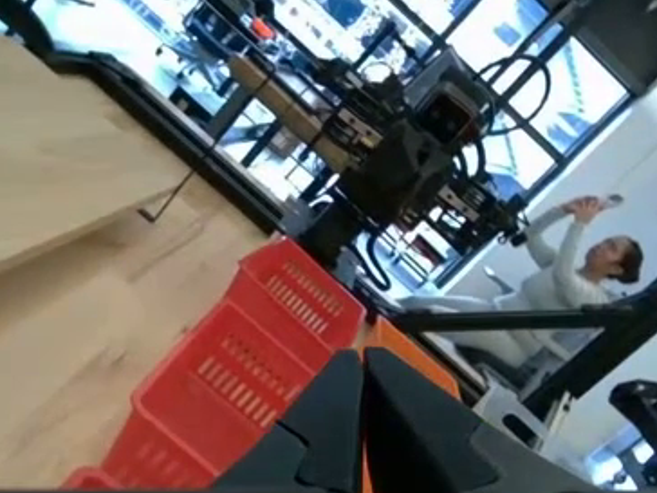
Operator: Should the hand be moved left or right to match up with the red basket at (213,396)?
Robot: left
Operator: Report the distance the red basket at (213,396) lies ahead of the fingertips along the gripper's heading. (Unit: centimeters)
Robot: 25.7
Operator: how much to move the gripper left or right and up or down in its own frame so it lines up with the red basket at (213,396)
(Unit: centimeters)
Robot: left: 7.5; down: 16.4
